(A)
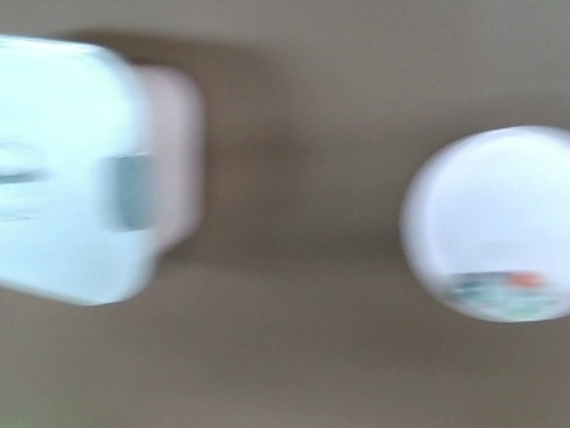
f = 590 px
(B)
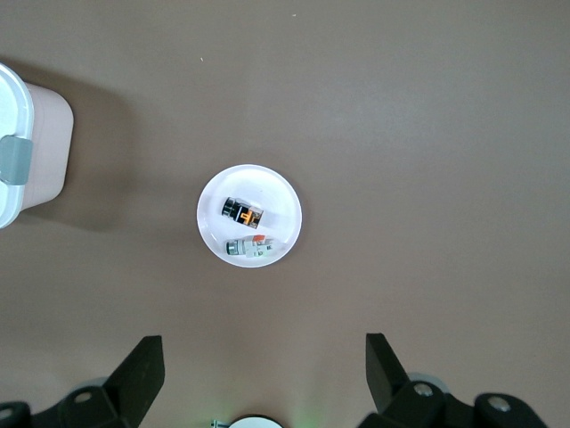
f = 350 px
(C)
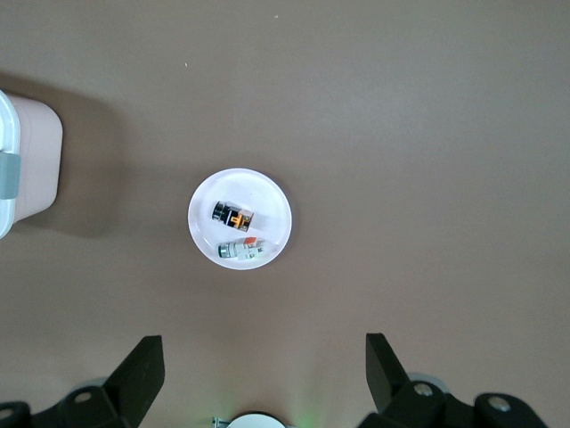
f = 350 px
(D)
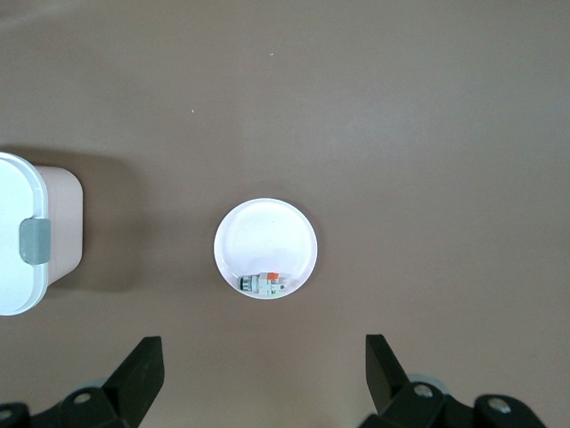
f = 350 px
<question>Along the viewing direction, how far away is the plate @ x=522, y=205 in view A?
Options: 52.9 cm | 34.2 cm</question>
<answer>52.9 cm</answer>
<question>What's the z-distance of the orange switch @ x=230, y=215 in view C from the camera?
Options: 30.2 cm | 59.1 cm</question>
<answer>59.1 cm</answer>
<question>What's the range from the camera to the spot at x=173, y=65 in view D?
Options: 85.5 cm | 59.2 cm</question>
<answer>59.2 cm</answer>
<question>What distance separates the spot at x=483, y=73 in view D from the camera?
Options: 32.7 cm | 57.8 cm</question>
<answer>57.8 cm</answer>
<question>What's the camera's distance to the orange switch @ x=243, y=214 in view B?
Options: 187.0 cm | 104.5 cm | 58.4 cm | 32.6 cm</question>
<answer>58.4 cm</answer>
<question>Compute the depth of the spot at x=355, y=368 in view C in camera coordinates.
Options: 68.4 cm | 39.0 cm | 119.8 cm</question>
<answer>68.4 cm</answer>
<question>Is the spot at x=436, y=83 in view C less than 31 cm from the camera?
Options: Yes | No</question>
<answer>No</answer>
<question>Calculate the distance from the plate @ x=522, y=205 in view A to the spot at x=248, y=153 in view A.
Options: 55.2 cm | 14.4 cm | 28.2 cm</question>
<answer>28.2 cm</answer>
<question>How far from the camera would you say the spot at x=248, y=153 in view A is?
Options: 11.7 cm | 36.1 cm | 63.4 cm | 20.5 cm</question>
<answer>63.4 cm</answer>
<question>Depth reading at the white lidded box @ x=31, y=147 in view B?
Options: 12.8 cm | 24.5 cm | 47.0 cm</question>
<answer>47.0 cm</answer>
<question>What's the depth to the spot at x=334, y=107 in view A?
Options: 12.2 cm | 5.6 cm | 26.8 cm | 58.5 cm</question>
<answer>58.5 cm</answer>
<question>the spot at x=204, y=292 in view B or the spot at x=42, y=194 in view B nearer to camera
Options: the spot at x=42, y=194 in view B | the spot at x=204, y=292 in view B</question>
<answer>the spot at x=42, y=194 in view B</answer>
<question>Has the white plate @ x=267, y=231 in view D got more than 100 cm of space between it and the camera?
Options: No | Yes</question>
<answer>No</answer>
